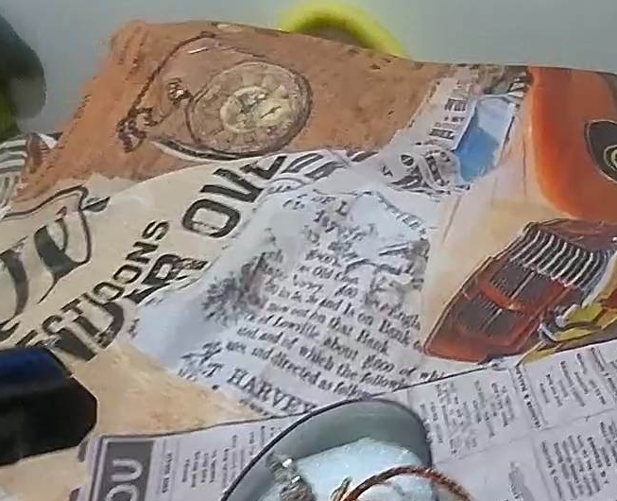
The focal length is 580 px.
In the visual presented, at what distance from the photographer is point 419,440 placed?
220 millimetres

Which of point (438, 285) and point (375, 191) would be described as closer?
point (438, 285)

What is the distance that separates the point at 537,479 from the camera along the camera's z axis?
0.22 meters

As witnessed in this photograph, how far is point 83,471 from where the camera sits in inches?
9.90

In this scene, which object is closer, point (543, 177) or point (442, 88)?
point (543, 177)

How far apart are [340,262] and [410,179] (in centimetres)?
17.0

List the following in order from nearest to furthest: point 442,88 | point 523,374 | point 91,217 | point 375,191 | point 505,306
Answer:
point 523,374
point 505,306
point 375,191
point 91,217
point 442,88

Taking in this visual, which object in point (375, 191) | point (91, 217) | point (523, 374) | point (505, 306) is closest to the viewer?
point (523, 374)

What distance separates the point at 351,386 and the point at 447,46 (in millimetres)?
1216

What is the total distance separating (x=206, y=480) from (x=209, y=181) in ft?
0.72

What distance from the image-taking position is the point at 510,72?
2.404 feet

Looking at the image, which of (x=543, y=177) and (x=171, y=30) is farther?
(x=171, y=30)

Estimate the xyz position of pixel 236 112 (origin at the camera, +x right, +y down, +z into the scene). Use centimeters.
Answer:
(-7.6, -14.8, 60.4)

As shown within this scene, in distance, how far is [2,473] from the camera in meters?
0.24

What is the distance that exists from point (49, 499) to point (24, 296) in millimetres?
191

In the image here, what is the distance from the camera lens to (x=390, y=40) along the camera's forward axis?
1.35m

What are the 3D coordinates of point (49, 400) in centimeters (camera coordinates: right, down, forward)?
(-6.3, 3.3, 12.8)

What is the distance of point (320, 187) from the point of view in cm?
38.6

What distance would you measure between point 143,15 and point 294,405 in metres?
1.45

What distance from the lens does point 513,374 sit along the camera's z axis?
0.888 feet

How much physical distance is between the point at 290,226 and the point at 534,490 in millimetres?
207

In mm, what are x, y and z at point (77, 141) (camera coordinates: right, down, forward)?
(-269, -138, 645)

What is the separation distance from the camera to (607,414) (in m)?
0.24
